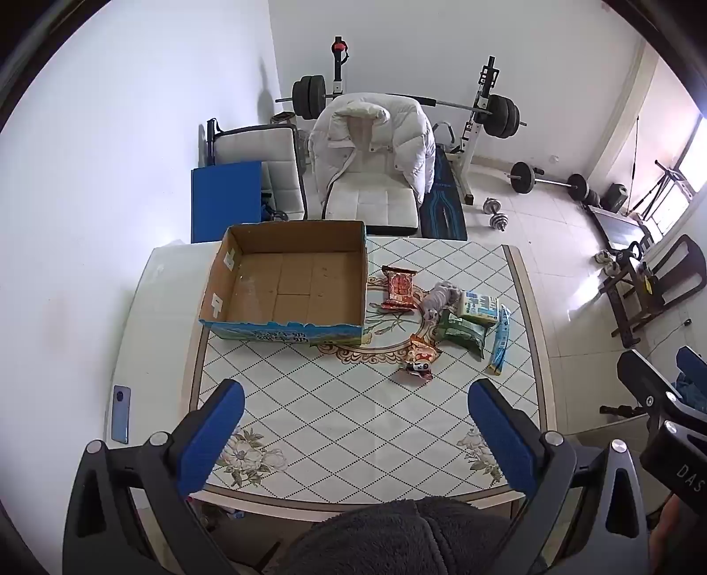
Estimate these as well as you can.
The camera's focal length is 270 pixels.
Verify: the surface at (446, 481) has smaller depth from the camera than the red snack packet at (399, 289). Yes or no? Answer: Yes.
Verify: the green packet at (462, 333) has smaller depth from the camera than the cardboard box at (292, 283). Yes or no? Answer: Yes.
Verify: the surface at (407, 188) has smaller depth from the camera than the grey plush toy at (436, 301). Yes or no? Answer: No.
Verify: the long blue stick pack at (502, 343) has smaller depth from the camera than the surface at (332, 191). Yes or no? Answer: Yes.
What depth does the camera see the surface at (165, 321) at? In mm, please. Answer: About 573mm.
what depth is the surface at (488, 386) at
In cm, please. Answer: About 10.2cm.
